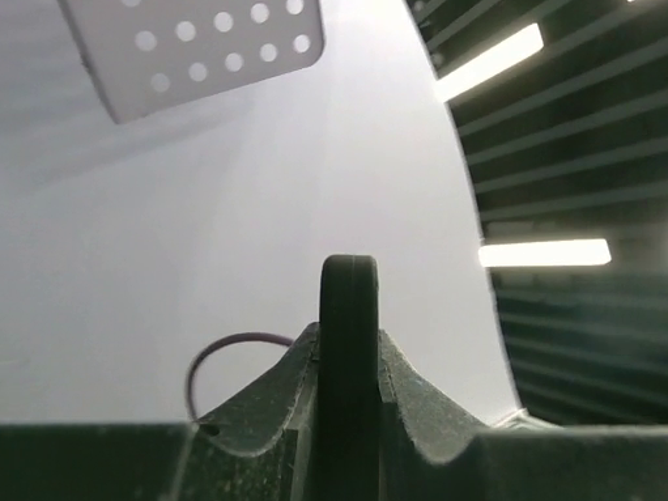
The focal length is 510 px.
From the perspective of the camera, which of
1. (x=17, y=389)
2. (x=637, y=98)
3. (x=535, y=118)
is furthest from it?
(x=535, y=118)

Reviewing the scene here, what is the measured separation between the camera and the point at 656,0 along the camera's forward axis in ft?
5.59

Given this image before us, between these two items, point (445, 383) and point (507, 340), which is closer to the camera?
point (445, 383)

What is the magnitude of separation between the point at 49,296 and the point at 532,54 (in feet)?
7.10

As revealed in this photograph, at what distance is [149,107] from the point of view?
0.58 m

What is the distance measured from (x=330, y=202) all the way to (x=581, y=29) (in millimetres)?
1708

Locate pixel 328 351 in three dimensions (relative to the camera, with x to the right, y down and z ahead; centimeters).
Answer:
(-0.1, 2.2, 11.2)

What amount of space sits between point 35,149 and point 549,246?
2.13 meters

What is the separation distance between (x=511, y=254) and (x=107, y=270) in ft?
7.11

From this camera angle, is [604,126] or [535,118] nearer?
[604,126]

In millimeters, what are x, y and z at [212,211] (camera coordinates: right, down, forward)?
(-174, -56, 747)

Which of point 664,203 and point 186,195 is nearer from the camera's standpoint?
point 186,195

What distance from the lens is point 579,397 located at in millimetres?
2540

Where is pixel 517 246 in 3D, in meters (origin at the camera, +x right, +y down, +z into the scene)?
(0.895, -0.019, 2.469)

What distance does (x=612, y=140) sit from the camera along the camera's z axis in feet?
6.56

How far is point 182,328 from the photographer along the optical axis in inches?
28.98

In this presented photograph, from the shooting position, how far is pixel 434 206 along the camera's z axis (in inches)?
34.15

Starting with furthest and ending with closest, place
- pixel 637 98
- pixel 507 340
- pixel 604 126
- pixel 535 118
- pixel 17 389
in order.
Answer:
pixel 507 340
pixel 535 118
pixel 604 126
pixel 637 98
pixel 17 389

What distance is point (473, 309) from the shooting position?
908 millimetres

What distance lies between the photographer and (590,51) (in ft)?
6.46

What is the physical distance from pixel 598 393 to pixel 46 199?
2537 mm

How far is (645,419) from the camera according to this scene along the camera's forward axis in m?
2.24

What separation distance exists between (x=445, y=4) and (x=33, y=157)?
2.41m
